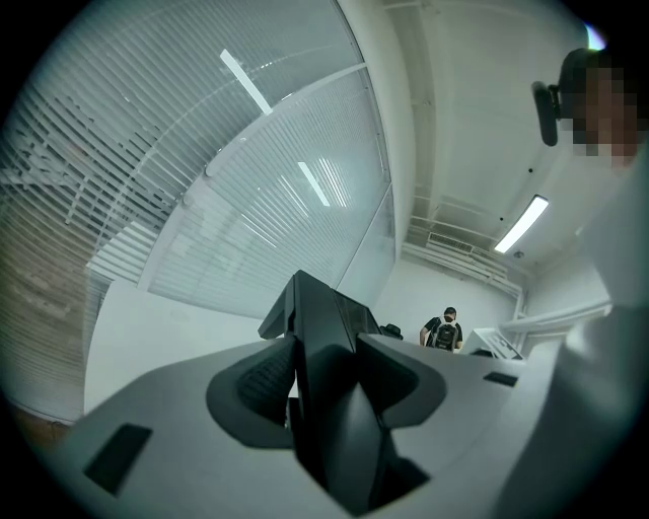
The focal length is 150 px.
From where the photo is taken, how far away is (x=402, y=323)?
2.542m

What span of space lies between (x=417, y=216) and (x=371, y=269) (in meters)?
1.803

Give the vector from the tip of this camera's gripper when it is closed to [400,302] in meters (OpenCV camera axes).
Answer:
(1.421, 0.756, 2.578)

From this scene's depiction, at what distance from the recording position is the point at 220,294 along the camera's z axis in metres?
0.474

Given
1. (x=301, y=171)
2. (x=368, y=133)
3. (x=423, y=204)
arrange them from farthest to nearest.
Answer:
1. (x=423, y=204)
2. (x=368, y=133)
3. (x=301, y=171)

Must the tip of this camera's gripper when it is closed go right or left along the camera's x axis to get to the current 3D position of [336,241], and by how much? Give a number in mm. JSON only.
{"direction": "right", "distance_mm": 61}

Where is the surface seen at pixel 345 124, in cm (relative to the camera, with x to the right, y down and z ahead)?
(10.7, -71.0, 64.0)

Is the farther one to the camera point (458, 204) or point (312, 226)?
point (458, 204)

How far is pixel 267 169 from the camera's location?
455mm

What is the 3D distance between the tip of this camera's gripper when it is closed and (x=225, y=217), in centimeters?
47.2

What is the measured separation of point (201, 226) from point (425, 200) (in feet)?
9.713

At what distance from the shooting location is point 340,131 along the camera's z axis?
633 millimetres

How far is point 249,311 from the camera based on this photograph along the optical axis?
0.598m

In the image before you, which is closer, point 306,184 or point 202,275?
point 202,275

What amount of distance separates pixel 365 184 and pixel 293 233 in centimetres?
67.3

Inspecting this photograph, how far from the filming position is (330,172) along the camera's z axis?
69.0 centimetres

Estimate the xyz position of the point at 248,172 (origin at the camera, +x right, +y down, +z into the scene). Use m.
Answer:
(-0.237, -0.274, 0.413)

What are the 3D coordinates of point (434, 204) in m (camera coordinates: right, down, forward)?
(1.842, -0.942, 2.170)

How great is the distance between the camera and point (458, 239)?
2.243 m

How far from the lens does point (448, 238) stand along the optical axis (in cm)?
223.8

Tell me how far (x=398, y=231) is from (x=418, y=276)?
130.4cm

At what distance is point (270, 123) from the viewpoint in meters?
0.383

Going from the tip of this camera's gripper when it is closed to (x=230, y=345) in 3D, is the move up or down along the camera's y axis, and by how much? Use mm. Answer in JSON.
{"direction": "down", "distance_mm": 270}

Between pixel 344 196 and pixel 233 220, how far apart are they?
62.0 centimetres

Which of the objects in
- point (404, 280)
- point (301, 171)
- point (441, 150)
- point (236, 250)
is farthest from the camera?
point (404, 280)

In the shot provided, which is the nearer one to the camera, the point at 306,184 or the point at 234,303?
the point at 234,303

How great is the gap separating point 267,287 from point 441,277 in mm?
3339
